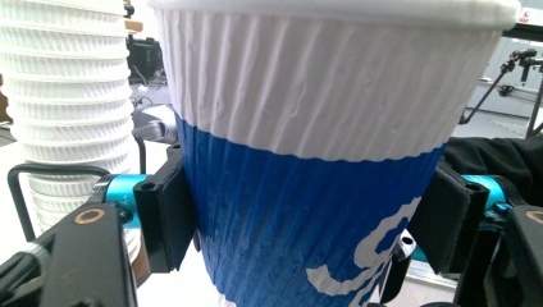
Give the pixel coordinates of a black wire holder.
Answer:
[59,169]

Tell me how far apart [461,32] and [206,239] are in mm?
76

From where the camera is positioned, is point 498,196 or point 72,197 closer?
point 498,196

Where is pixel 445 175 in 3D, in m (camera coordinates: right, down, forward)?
(0.050, 0.007, 0.080)

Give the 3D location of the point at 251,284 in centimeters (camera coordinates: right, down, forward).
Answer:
(-0.6, 3.6, 7.6)

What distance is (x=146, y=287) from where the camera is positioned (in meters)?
0.259

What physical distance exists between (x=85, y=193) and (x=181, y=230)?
6.63 inches

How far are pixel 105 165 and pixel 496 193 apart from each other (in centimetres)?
22.9

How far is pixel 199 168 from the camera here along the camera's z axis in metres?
0.067

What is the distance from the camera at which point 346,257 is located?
6.7 cm

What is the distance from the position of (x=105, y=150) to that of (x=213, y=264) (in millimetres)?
164

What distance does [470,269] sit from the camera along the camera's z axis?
0.253ft

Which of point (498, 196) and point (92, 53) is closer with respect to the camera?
point (498, 196)

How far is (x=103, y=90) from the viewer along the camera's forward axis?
19.1 centimetres

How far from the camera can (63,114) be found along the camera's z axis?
182 millimetres

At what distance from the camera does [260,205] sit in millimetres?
62

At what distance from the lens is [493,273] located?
0.073 m

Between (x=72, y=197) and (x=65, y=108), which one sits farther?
(x=72, y=197)
